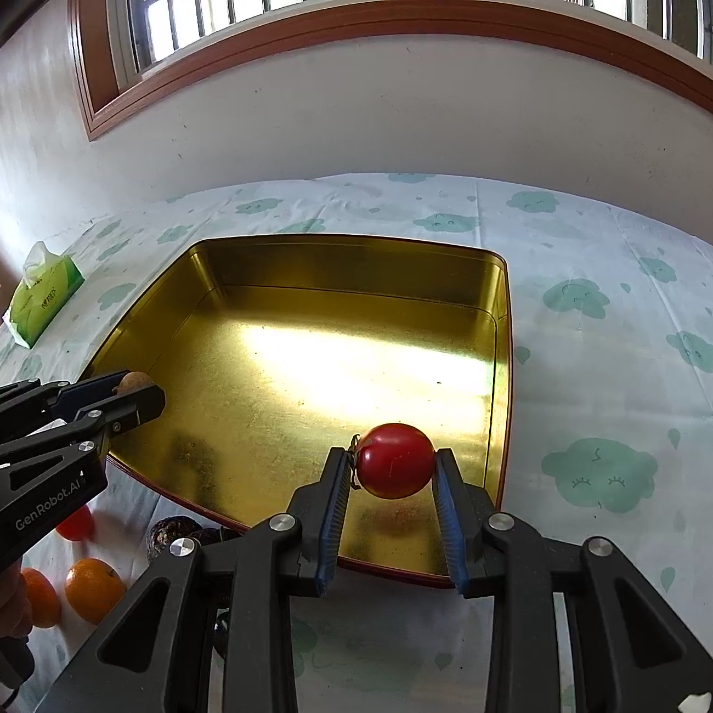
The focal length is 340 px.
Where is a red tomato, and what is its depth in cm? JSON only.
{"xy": [396, 456], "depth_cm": 10.7}
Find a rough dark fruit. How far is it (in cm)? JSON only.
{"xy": [167, 531], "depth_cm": 11.8}
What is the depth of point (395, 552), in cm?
13.4
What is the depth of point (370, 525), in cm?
14.2
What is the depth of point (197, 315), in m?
0.241
